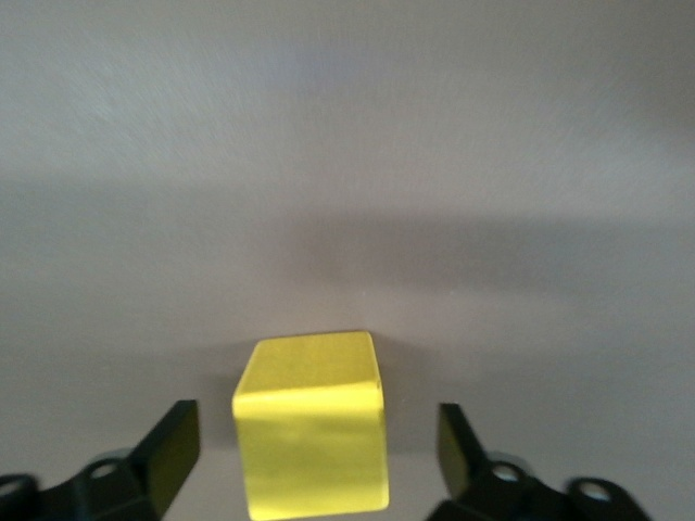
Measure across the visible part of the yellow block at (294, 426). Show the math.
Real size ≈ 4.8 cm
Endpoints: (238, 432), (383, 418)
Apparent size = √((383 − 238)² + (432 − 418)²) = 146 px
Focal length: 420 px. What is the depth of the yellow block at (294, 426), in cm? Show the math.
Depth = focal length × real size / apparent size = 420 × 4.8 / 146 = 13.8 cm
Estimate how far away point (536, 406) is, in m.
0.193
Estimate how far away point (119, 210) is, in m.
0.174
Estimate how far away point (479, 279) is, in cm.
18.1
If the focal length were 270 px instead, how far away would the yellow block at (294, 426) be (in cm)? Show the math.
Depth = focal length × real size / apparent size = 270 × 4.8 / 146 = 8.9 cm
